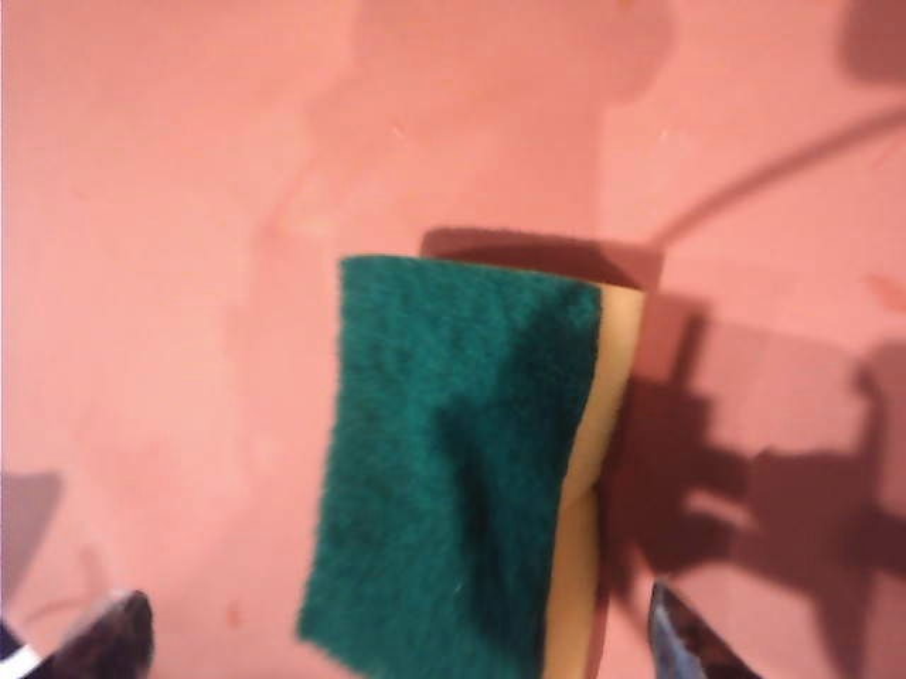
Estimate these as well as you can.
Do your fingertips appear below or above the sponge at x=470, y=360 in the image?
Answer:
The fingertips appear below the sponge at x=470, y=360 in the image.
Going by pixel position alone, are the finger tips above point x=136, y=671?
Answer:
Yes.
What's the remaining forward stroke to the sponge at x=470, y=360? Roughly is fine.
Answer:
Still 2 inches.
